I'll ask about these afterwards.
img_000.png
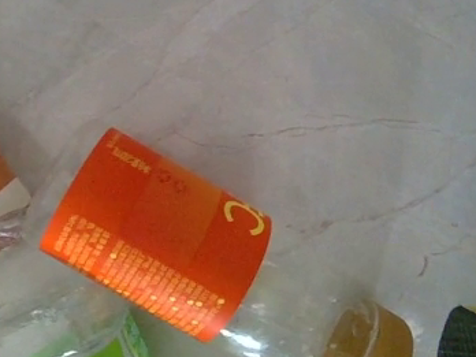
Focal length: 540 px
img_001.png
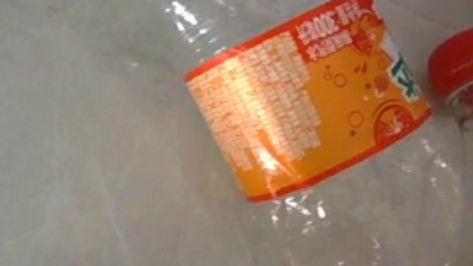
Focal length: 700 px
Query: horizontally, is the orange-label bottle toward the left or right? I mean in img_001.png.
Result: right
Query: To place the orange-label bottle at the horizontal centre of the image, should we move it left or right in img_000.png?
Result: right
